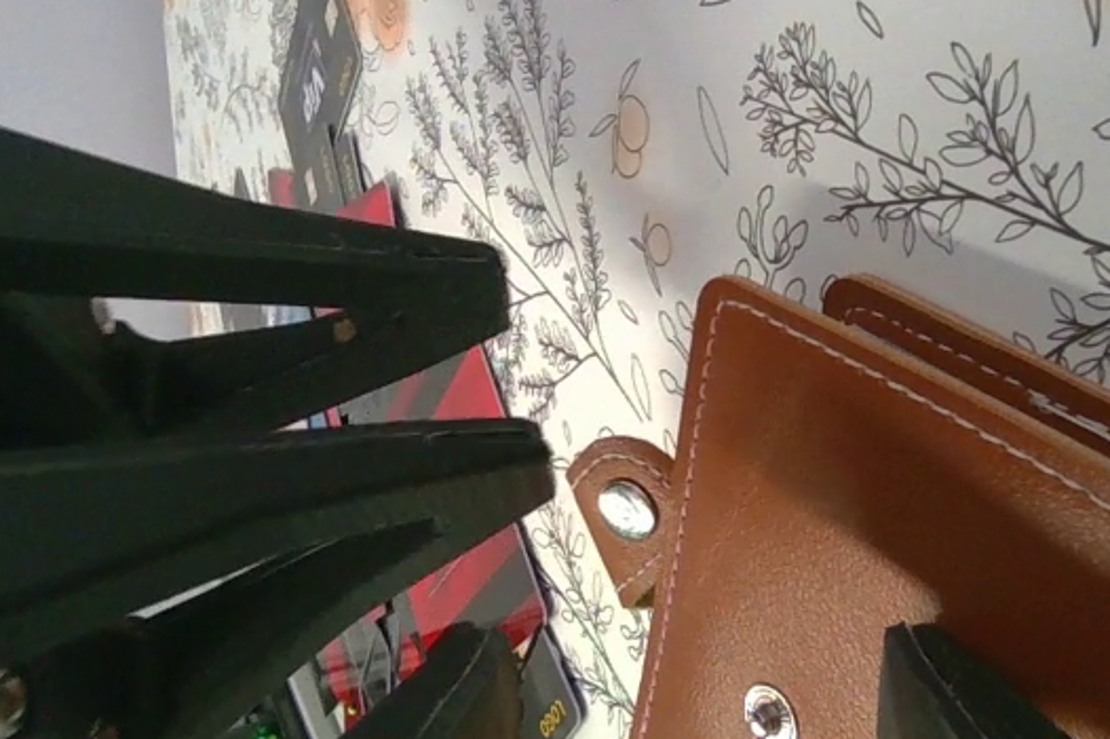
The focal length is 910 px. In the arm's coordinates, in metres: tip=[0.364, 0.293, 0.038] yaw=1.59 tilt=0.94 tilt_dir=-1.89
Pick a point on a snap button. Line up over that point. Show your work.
Snap button: at (625, 503)
Where the gripper would land: (823, 630)
Gap right in the image: about -0.037 m
Gap up in the image: about 0.006 m
Image right, in the arm's axes = (cos(yaw), sin(yaw)) = (cos(1.59), sin(1.59)) = (-0.019, 1.000)
Image up, in the arm's axes = (-sin(yaw), cos(yaw)) = (-1.000, -0.019)
Move = gap right * image right + gap up * image up = -0.037 * (-0.019, 1.000) + 0.006 * (-1.000, -0.019) = (-0.005, -0.037) m
Goal = tip + move = (0.364, 0.293) + (-0.005, -0.037) = (0.359, 0.256) m
Length of the move = sqrt((-0.005)^2 + (-0.037)^2) = 0.037 m
Lined up before the move (within 0.02 m)? 0.037 >= 0.02, so no
